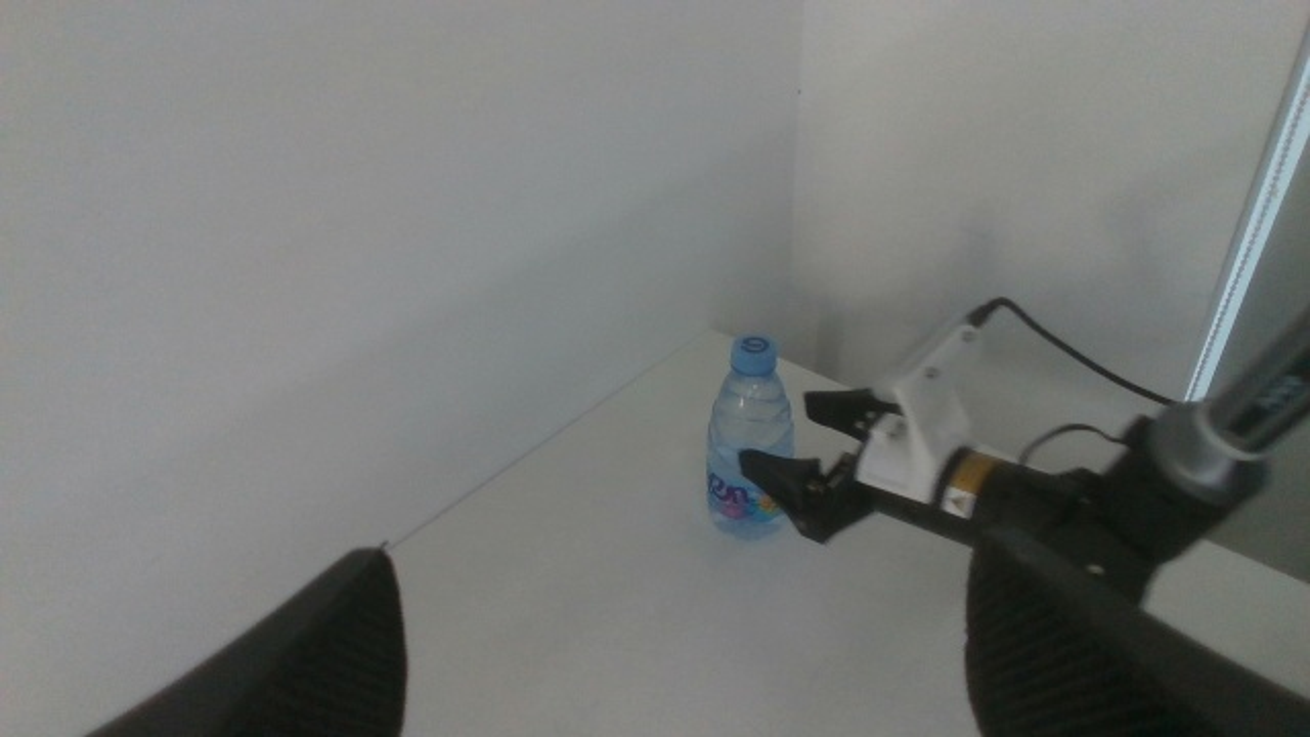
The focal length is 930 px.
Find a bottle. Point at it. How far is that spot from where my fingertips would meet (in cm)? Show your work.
Where the fingertips would meet: at (685, 610), depth: about 11.9 cm
Bottle: at (748, 443), depth: about 65.7 cm
Ahead = object depth - fingertip depth = 65.7 - 11.9 = 53.8 cm
Right of the fingertips: about 6.3 cm
Down from the fingertips: about 2.2 cm
Total distance = sqrt(ahead^2 + right^2 + down^2) = sqrt(53.8^2 + 6.3^2 + 2.2^2) = 54.2 cm
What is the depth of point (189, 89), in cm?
49.7
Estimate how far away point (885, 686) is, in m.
0.613
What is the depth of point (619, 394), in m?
0.910
